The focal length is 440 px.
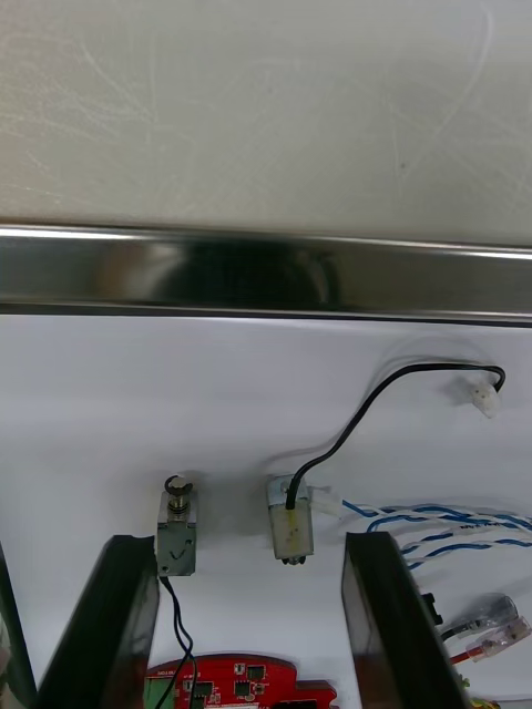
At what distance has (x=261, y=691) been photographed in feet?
0.505

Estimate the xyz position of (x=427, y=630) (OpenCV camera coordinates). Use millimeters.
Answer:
(31, 52, 78)

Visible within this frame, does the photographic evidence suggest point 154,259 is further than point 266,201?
No

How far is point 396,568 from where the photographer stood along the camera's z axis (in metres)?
0.092

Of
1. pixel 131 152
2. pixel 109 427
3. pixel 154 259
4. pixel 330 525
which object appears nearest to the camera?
pixel 154 259

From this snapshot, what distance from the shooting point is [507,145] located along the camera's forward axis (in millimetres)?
90

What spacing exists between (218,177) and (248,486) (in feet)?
0.259

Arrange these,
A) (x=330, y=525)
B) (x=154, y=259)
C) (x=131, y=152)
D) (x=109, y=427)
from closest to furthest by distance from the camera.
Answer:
(x=154, y=259) < (x=131, y=152) < (x=109, y=427) < (x=330, y=525)

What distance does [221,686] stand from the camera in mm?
153

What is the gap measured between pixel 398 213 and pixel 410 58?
2.9 cm

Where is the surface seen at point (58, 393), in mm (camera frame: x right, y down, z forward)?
(-46, 12, 102)

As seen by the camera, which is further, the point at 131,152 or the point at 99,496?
the point at 99,496

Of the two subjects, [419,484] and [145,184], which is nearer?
[145,184]

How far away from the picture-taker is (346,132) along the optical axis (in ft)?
0.284

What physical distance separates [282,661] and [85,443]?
112 mm

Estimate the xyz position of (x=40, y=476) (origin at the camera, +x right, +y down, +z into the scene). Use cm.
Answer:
(-5.6, 3.4, 11.2)

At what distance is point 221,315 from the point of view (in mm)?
96

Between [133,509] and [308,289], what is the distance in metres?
0.085

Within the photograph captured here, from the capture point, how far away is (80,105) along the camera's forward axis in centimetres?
8.1

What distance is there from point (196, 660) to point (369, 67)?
0.593 feet

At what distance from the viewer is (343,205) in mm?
92

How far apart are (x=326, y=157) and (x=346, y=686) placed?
185 millimetres

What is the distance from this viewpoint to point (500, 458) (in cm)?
12.0
